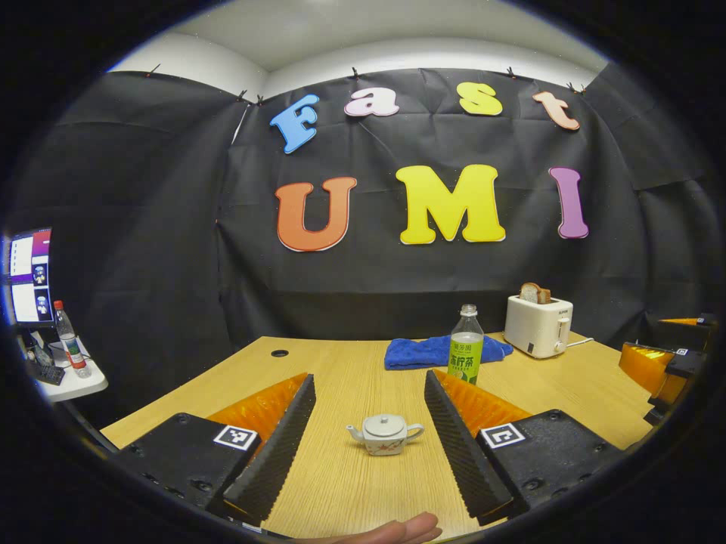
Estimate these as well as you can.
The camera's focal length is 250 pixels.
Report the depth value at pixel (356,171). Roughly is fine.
31 inches.
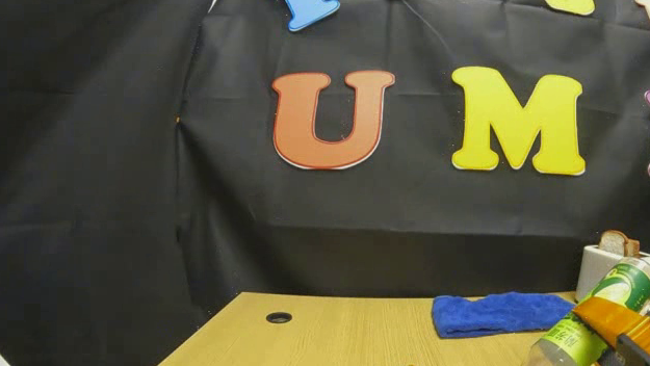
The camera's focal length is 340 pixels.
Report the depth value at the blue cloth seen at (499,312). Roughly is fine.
21 inches.
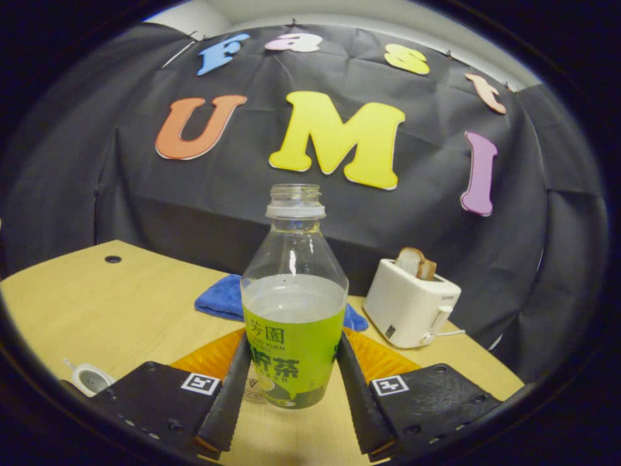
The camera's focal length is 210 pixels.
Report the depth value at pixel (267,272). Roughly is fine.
4 inches.
